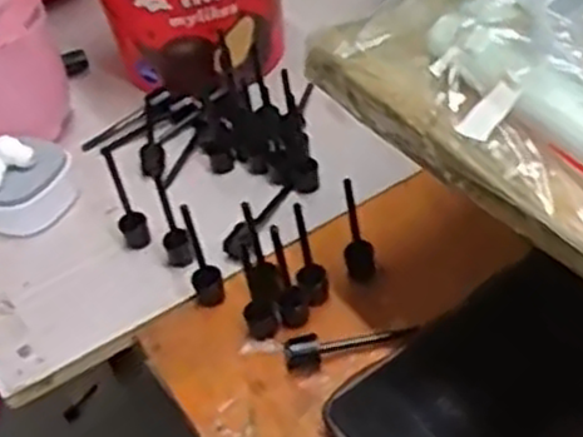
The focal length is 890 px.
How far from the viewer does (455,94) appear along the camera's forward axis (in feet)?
1.046

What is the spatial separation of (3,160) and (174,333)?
0.477 ft

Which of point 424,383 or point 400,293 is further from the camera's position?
point 400,293

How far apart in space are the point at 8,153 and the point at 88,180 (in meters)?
0.053

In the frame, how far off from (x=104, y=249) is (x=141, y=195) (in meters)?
0.043

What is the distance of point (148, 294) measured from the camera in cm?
46.4

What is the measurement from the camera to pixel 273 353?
42.2 cm

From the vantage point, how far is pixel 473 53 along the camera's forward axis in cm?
32.2

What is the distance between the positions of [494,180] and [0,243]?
31.3cm

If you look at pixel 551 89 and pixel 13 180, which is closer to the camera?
pixel 551 89

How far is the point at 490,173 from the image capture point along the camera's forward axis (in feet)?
0.983

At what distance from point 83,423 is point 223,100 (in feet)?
2.829

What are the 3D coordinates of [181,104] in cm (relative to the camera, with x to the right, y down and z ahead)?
(-6.7, -7.0, 55.4)

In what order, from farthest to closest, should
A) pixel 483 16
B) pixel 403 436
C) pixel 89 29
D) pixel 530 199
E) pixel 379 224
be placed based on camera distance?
pixel 89 29 → pixel 379 224 → pixel 403 436 → pixel 483 16 → pixel 530 199

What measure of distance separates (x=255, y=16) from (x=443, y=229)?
18.8cm

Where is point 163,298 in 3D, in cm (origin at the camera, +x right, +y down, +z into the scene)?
(-6.4, 4.0, 46.0)

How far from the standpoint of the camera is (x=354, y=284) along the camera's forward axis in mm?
442

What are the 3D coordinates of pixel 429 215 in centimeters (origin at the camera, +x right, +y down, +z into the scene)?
(7.4, -0.1, 47.1)

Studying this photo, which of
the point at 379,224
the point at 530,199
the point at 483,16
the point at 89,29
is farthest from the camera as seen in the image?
the point at 89,29

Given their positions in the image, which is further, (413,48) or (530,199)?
(413,48)

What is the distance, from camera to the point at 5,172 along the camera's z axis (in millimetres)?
505

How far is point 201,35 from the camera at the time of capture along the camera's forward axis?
535 millimetres

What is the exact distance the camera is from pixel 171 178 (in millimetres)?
527
